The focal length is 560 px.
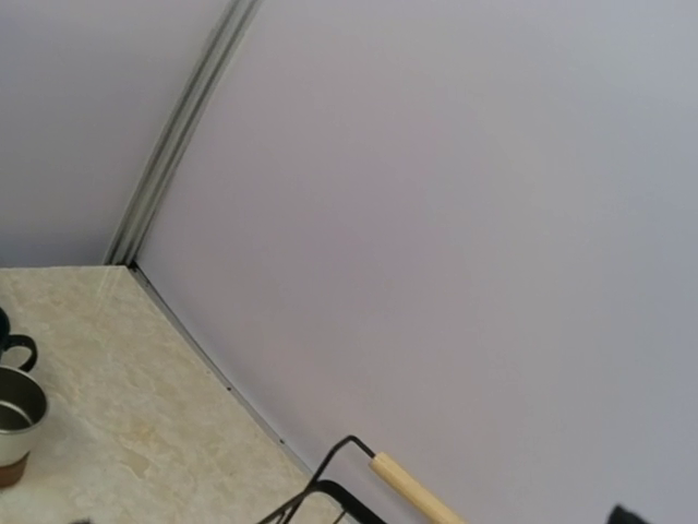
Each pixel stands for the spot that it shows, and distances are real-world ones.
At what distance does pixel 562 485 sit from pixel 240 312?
1.511 feet

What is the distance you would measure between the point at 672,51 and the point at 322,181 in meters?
0.419

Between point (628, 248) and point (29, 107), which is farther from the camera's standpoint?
point (29, 107)

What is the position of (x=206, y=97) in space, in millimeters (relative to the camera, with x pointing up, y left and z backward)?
(241, 201, -786)

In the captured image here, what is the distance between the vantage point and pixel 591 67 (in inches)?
20.37

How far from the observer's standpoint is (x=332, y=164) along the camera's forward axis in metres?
0.678

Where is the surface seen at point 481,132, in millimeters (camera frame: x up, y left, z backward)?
(139, -148, -579)

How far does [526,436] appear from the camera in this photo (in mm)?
557

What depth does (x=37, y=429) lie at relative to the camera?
16.13 inches

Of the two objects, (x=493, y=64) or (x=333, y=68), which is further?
(x=333, y=68)

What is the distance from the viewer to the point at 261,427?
0.701m

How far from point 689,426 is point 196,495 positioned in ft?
1.637

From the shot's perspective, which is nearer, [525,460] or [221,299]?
[525,460]

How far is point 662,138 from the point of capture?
485 millimetres

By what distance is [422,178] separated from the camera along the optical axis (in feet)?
2.022

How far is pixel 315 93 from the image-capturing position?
690 millimetres

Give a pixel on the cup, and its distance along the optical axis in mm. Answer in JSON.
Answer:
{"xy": [17, 420], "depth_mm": 455}

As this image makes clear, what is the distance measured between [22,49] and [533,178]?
22.93 inches
